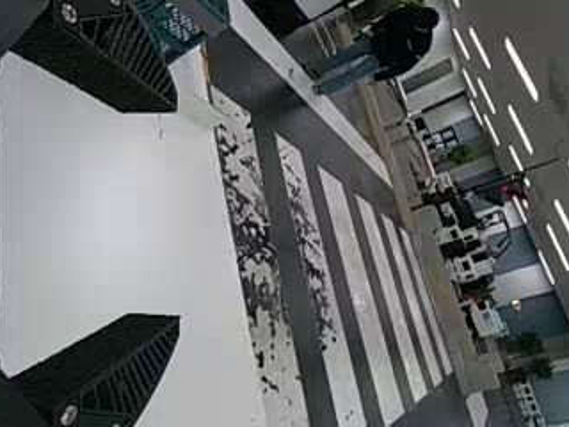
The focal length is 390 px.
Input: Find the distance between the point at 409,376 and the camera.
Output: Approximately 3.70 m
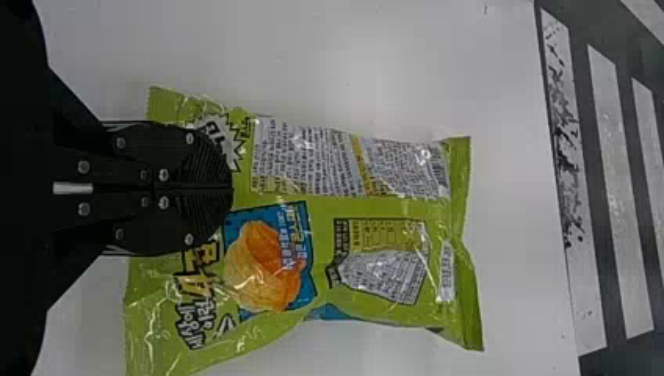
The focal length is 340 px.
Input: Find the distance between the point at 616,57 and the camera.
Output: Approximately 3.07 m
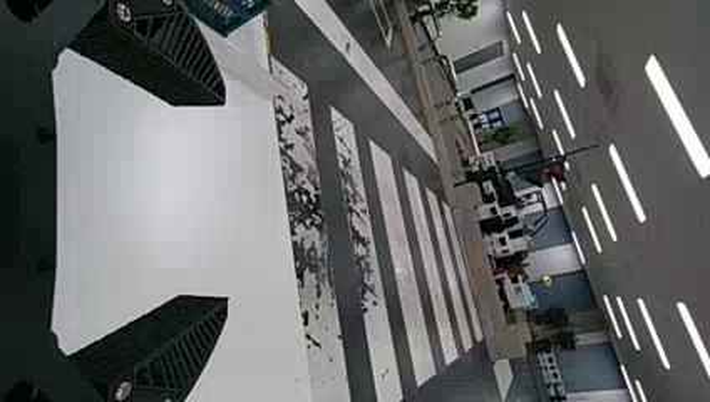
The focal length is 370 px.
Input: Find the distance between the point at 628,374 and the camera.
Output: Approximately 10.34 m
